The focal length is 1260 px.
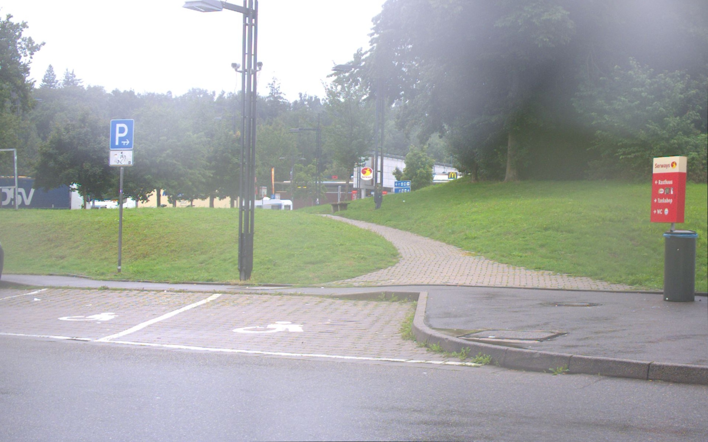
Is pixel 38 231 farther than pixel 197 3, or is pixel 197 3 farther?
pixel 38 231

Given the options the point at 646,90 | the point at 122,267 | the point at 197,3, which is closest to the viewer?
the point at 197,3

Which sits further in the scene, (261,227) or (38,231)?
(38,231)

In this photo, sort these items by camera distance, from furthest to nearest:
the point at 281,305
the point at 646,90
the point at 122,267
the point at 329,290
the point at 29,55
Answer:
1. the point at 29,55
2. the point at 646,90
3. the point at 122,267
4. the point at 329,290
5. the point at 281,305

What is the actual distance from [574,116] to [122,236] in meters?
24.6

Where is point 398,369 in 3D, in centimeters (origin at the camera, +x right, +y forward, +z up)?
(44, 1197, -144)

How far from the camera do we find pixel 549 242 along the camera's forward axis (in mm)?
27528

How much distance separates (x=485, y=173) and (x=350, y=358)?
136ft

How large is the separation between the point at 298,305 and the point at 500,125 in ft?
104

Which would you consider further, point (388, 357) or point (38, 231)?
point (38, 231)

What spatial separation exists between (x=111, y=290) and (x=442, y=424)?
14.1 meters

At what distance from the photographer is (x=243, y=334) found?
50.0 ft

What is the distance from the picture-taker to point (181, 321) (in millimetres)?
16714

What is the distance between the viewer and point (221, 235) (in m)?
28.2

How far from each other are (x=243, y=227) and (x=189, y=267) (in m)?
2.92

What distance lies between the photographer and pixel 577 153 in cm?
4968

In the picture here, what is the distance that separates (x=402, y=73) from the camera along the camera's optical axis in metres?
44.1

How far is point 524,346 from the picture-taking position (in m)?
12.5

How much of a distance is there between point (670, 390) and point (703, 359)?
1.02 meters

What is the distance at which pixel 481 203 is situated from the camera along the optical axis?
3910 centimetres

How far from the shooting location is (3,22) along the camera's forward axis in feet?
184

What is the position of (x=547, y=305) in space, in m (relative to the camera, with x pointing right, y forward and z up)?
(2.60, 16.82, -1.18)

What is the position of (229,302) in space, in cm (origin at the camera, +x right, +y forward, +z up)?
(-190, 1962, -133)
